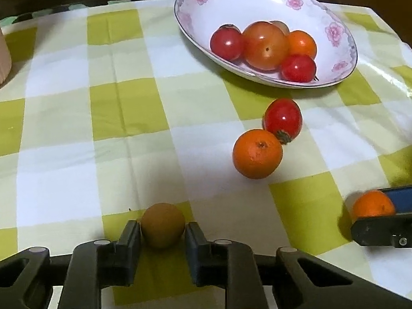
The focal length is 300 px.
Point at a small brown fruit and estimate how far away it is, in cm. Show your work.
Pixel: (162, 225)
Edge pixels: (156, 203), (170, 247)
Apparent span = √((170 − 156)² + (247 − 203)²) = 46 px
True span ≈ 2.6 cm
Distance from the camera = focal length × true span ÷ apparent span = 300 × 2.6 ÷ 46 = 17.0 cm
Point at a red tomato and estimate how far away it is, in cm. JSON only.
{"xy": [282, 116], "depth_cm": 20.2}
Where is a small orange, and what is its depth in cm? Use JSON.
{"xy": [301, 43], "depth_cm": 23.2}
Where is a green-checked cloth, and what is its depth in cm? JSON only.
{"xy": [70, 129], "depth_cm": 21.6}
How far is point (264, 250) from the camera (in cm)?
17.4
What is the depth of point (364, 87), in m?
0.26
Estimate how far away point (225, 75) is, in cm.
25.4
